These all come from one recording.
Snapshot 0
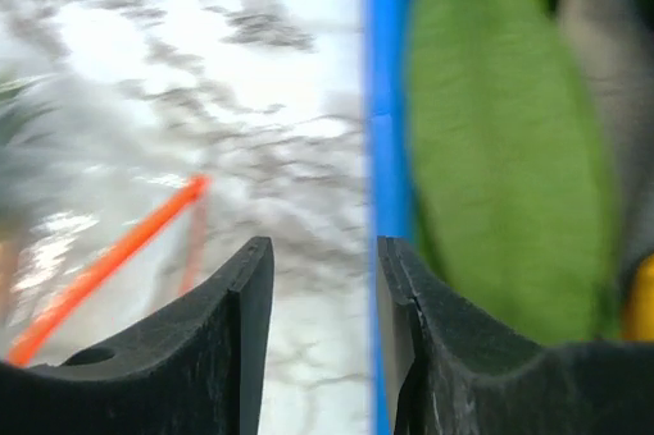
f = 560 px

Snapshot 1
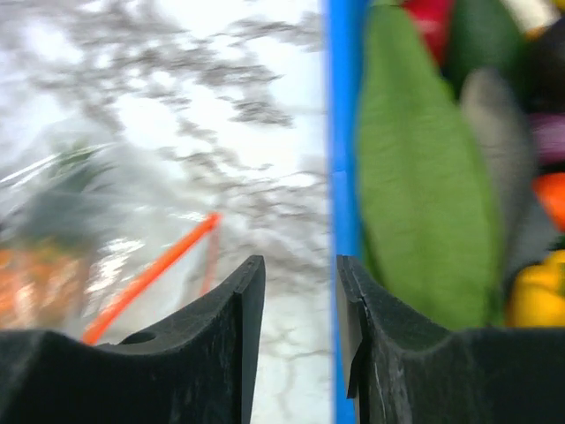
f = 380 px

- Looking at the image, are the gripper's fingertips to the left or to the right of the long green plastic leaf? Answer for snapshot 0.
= left
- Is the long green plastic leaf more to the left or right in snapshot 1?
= right
